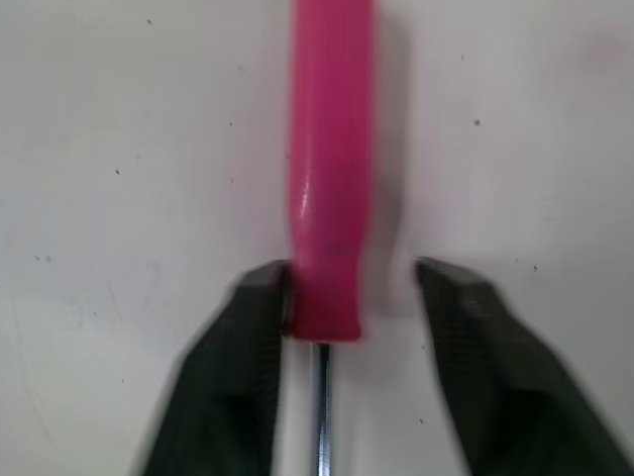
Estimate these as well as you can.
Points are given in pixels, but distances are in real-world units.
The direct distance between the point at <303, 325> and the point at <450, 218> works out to 45 millimeters.
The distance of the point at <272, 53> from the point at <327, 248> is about 50 millimeters.
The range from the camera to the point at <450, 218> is 97 millimeters.
